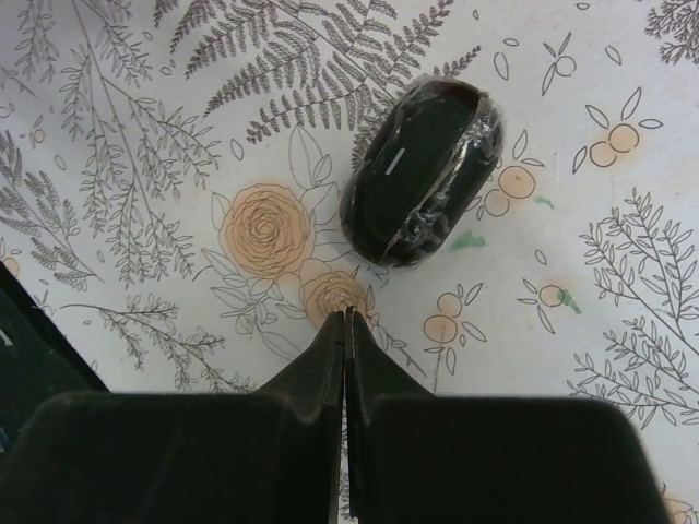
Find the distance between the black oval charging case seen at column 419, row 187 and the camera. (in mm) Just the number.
137

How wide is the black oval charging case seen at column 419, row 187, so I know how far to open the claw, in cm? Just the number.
3.8

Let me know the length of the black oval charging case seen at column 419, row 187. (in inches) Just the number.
2.5

